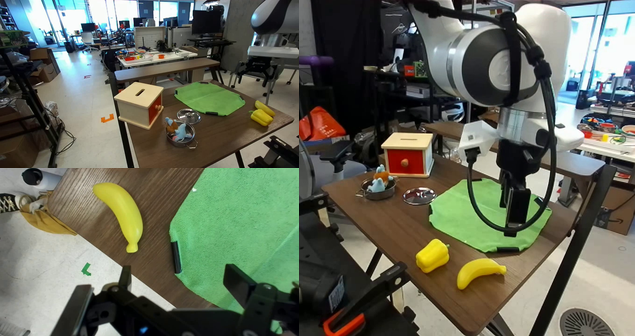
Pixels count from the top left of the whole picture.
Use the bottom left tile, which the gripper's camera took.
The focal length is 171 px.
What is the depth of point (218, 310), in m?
0.097
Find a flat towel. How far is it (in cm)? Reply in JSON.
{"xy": [235, 221], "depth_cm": 22.9}
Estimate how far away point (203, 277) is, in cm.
26.0
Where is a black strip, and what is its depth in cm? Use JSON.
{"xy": [176, 258], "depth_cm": 24.8}
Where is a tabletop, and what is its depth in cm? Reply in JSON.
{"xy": [156, 238], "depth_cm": 24.6}
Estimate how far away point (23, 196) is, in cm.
83.5
